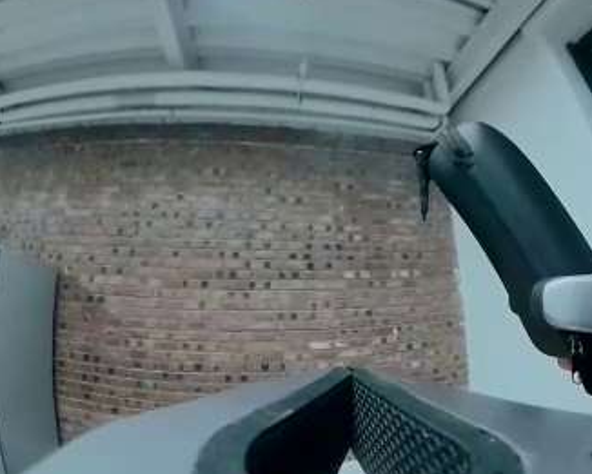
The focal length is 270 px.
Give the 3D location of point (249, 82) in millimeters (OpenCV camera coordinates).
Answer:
(-285, -871, 1456)

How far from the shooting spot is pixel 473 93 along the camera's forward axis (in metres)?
1.48

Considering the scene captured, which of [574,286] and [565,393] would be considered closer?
[574,286]

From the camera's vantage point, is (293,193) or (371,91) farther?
(293,193)

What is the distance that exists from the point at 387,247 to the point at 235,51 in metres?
1.66

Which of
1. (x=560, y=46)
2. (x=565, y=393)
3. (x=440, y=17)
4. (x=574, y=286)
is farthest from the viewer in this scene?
(x=440, y=17)

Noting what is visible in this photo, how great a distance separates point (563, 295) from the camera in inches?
3.34

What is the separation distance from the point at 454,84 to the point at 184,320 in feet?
7.42

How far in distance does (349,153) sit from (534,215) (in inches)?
73.40

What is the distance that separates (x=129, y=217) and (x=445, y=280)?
2095 millimetres

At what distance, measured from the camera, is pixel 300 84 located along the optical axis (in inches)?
57.69

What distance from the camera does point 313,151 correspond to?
1844 mm

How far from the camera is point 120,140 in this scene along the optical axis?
1.77 m

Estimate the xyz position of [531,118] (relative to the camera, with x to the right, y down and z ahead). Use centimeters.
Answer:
(118.0, -62.3, 102.2)

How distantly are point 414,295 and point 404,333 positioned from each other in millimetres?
257

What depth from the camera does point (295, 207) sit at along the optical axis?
1.73 meters

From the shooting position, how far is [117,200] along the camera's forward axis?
1.67 meters

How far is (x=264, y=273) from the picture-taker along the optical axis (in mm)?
1616

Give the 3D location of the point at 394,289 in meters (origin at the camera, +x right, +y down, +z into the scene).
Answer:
(0.617, 0.338, 1.634)

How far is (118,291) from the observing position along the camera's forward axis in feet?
5.03

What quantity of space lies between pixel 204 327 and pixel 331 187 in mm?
1157

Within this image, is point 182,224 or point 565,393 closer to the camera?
point 565,393

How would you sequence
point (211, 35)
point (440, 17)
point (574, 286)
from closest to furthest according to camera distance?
point (574, 286) < point (440, 17) < point (211, 35)
